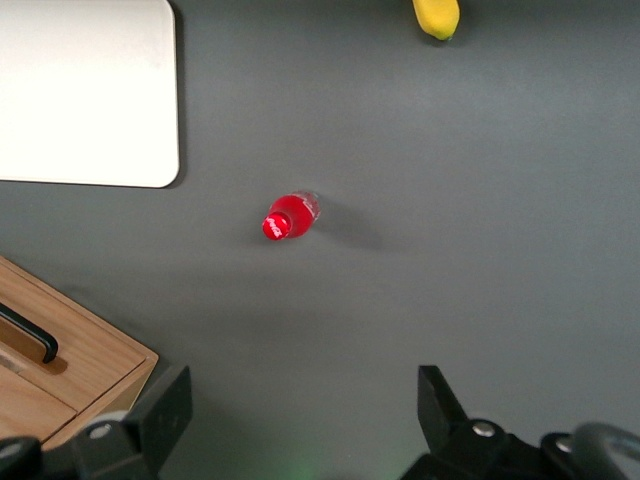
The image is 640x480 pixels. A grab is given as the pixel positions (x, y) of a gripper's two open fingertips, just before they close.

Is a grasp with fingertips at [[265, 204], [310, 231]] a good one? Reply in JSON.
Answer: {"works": true}

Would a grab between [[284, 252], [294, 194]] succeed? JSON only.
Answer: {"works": true}

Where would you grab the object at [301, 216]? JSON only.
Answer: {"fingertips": [[266, 203], [307, 236]]}

